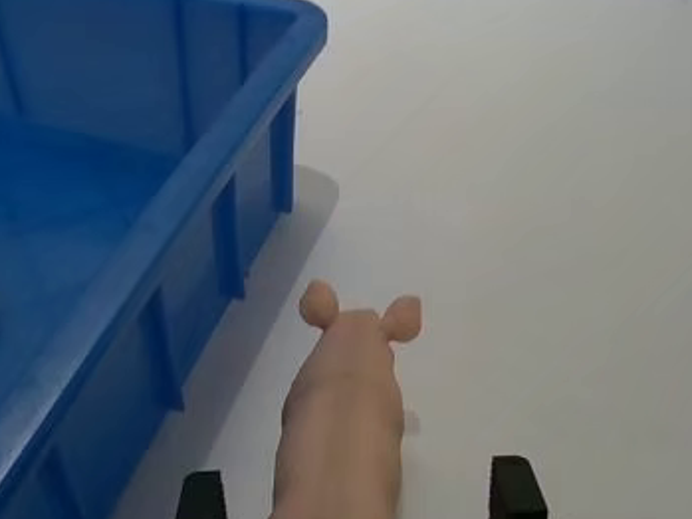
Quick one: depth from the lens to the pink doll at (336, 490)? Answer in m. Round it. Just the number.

0.15

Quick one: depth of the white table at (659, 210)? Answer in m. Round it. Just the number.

0.31

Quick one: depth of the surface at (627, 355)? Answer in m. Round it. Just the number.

0.26

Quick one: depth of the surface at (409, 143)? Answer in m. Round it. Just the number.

0.33

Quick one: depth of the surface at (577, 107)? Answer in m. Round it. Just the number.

0.36

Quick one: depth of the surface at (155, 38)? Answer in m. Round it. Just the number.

0.28

